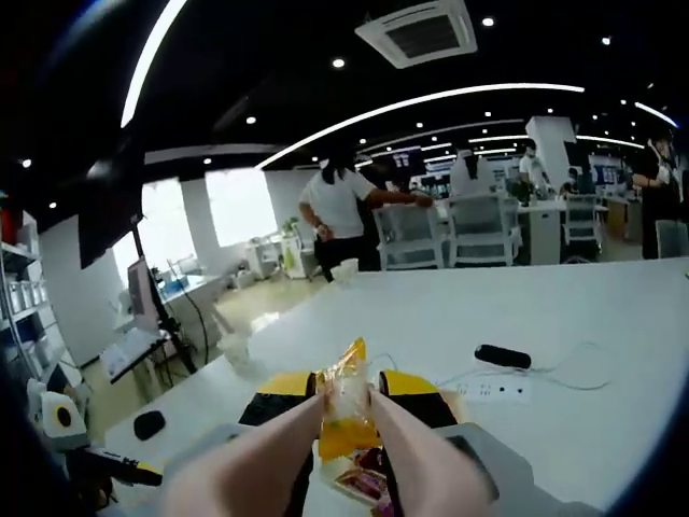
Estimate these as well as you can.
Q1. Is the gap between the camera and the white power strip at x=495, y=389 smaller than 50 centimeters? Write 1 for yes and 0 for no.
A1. 1

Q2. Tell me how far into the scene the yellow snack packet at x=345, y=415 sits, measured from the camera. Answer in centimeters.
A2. Approximately 9.6 centimeters.

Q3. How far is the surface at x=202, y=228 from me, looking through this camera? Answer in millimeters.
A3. 3925 millimeters or so.

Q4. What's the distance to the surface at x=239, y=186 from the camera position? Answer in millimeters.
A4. The camera is 4558 millimeters from the surface at x=239, y=186.

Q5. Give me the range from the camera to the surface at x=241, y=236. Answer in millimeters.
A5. Approximately 4596 millimeters.

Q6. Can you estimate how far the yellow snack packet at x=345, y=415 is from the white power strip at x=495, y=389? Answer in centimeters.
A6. Around 32.6 centimeters.

